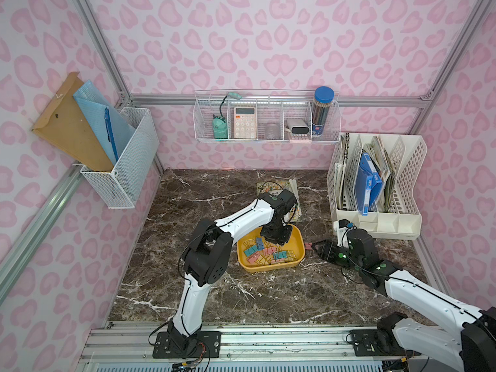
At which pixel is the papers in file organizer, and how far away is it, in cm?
(375, 150), 96.8 cm
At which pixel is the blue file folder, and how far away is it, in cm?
(368, 185), 88.3 cm
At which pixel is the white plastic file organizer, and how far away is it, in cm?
(372, 186), 88.5 cm
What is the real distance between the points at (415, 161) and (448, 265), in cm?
41.8
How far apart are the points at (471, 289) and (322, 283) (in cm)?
48.8
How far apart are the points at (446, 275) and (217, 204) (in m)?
0.959
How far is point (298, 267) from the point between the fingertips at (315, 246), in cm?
12.0
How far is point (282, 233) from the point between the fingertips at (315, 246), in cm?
12.9
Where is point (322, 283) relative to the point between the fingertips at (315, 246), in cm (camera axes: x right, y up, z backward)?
3.0, -13.7, -2.2
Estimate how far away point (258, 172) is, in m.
1.228
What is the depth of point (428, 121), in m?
1.016
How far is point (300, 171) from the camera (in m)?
1.229
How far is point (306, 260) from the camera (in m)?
0.927
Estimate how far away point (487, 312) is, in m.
0.439
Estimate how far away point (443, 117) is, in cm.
94.4
